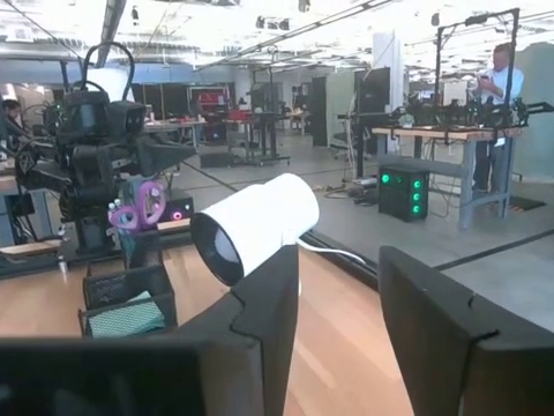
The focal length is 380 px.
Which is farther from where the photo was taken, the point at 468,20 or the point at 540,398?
the point at 468,20

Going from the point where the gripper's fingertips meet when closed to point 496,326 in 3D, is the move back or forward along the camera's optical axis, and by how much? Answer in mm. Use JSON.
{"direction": "back", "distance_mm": 50}

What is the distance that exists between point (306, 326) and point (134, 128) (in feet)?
1.310

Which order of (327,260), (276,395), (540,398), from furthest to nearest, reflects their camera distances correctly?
(327,260), (276,395), (540,398)

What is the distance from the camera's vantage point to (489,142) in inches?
128.26

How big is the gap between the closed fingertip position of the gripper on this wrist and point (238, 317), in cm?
5.0

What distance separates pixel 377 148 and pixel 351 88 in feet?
4.420

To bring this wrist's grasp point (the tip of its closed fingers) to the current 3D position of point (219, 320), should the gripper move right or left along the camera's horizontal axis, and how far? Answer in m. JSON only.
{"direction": "left", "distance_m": 0.027}

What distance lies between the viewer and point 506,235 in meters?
3.008

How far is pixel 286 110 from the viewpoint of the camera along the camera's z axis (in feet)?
17.631

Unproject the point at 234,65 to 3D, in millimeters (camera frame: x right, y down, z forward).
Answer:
(-575, -1978, 5236)

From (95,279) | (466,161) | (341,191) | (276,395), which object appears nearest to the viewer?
(276,395)

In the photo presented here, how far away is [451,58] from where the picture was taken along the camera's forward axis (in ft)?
12.792

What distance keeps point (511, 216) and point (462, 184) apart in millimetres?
718

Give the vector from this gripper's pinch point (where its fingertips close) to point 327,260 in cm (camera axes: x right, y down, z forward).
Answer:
(6.9, 7.2, 53.0)

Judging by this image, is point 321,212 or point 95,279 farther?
point 321,212

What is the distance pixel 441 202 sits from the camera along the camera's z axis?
3.594m

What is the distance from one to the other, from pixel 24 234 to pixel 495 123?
3.582 meters

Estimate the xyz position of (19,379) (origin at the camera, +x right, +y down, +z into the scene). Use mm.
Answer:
(-24, 16, 37)

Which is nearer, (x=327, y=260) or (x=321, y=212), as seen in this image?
(x=327, y=260)

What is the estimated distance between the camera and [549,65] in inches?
164.54

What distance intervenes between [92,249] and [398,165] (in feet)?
11.007

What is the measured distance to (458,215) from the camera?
10.833 feet

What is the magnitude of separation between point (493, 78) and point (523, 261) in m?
1.887

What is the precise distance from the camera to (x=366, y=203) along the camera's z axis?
164.52 inches

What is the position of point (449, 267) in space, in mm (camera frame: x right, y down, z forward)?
(1187, 408, 2496)

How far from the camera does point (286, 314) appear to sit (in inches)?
3.14
